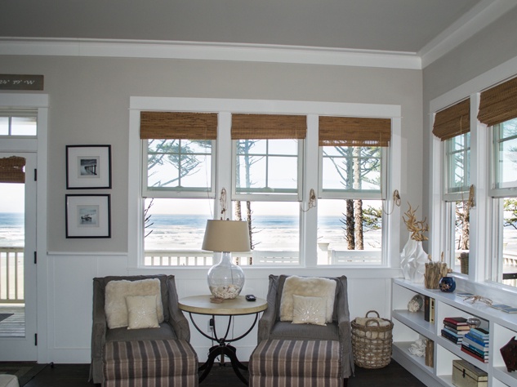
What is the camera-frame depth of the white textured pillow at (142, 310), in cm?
366.8
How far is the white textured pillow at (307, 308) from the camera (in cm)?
381.2
